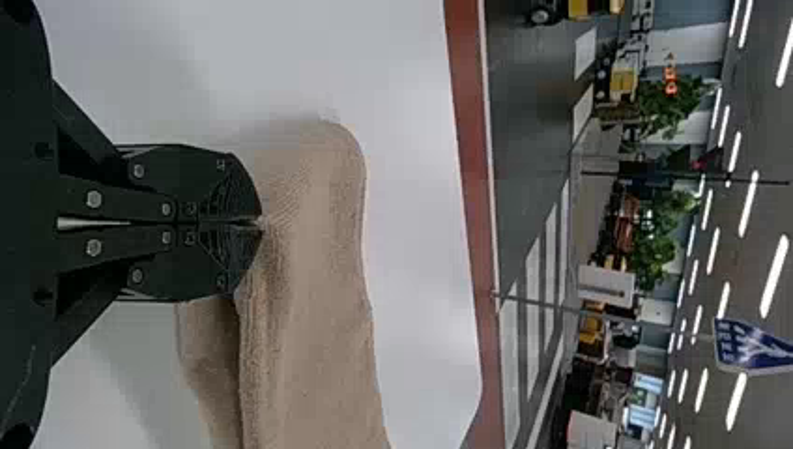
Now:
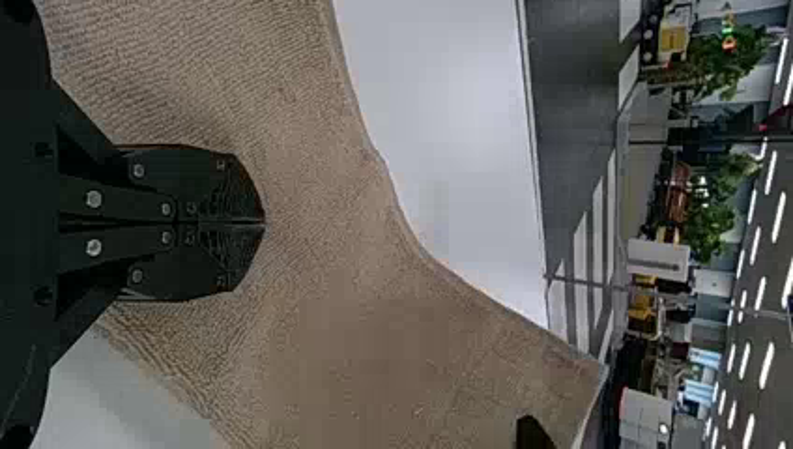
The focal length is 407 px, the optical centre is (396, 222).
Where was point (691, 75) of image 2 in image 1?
[638, 114]
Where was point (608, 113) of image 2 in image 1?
[563, 144]
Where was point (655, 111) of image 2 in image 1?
[606, 145]
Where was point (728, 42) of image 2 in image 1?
[670, 87]
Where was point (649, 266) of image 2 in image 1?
[598, 292]
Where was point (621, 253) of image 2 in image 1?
[572, 278]
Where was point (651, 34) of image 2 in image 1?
[604, 75]
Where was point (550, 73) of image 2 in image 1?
[509, 101]
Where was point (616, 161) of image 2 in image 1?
[569, 190]
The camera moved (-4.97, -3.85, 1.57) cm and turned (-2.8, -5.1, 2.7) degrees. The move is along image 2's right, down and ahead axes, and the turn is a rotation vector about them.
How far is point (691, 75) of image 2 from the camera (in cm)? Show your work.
Same point in image 1: (638, 114)
Lens distortion: small
With the camera's turn undone = (638, 114) rotated by (2.8, 5.1, -2.7) degrees = (688, 72)
Disparity in x = 688 - 691 = -3 px, too small to triangulate
Depth by eye ~ 702.9 cm
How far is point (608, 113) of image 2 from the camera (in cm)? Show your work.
Same point in image 1: (563, 144)
Lens distortion: small
With the camera's turn undone = (563, 144) rotated by (2.8, 5.1, -2.7) degrees = (605, 110)
Disparity in x = 605 - 608 = -3 px, too small to triangulate
Depth by eye ~ 527.9 cm
